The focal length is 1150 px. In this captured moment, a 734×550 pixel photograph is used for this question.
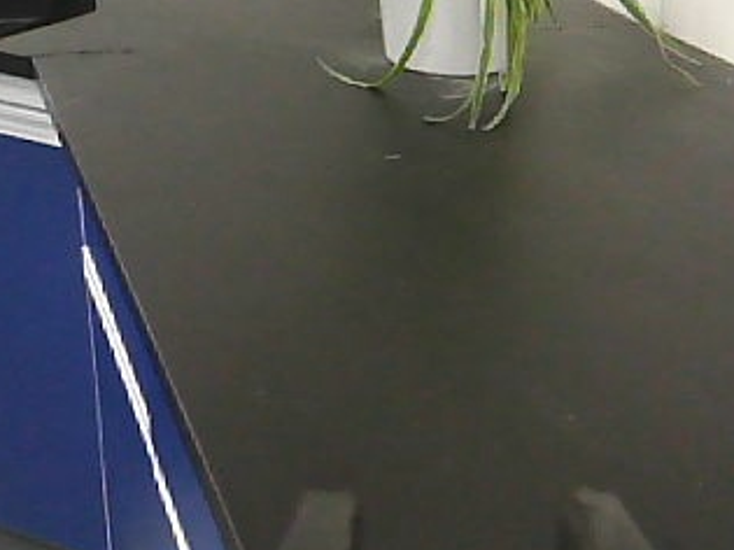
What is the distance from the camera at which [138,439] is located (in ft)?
3.553

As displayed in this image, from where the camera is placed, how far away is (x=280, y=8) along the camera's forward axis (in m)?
1.369

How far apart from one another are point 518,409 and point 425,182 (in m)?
0.324

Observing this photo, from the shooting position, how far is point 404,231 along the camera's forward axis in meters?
0.844

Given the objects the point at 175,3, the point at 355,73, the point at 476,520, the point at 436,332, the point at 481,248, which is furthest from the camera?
the point at 175,3

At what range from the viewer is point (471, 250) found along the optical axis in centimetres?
82.0

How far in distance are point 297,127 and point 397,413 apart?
0.448 m

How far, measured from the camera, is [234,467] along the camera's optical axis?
58.7cm

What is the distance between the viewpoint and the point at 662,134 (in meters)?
1.052

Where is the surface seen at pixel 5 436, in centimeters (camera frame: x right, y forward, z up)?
(-44.9, 148.7, -20.3)

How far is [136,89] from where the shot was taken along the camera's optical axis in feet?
3.616

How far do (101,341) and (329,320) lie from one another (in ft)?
1.943

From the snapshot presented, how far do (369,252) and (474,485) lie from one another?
0.886 ft

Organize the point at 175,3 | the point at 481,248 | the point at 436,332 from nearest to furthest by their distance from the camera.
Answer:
1. the point at 436,332
2. the point at 481,248
3. the point at 175,3

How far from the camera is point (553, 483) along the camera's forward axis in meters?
0.580

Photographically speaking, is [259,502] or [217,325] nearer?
[259,502]

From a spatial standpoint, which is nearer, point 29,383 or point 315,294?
point 315,294

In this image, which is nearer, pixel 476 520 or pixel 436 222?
pixel 476 520

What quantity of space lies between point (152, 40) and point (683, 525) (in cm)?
86.5

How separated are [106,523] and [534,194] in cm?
82.7

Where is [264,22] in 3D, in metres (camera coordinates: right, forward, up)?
(-0.114, 1.317, 0.285)

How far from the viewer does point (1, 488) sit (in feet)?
5.056

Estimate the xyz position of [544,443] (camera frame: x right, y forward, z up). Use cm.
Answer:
(9.5, 61.0, -9.1)
